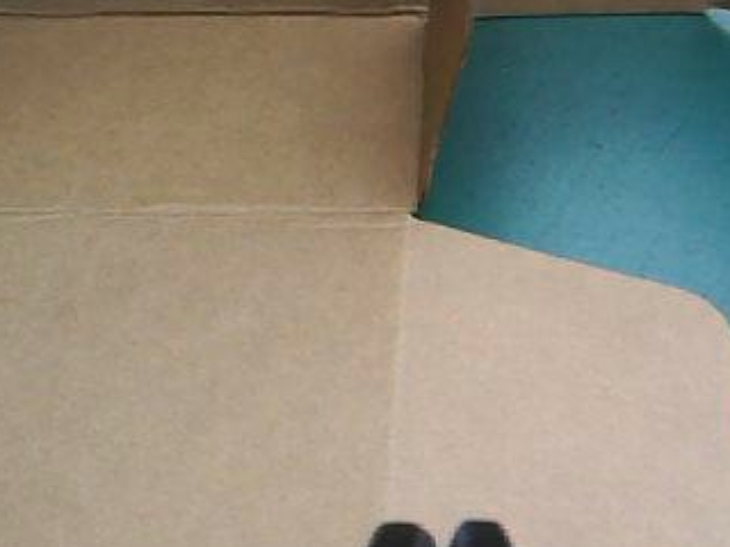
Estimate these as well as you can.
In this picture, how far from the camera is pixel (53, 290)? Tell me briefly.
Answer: That's 13.9in.
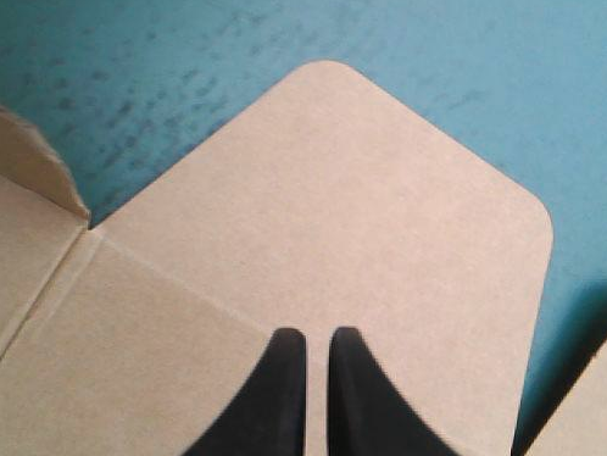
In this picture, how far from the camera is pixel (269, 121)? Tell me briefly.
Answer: That's 8.5in.
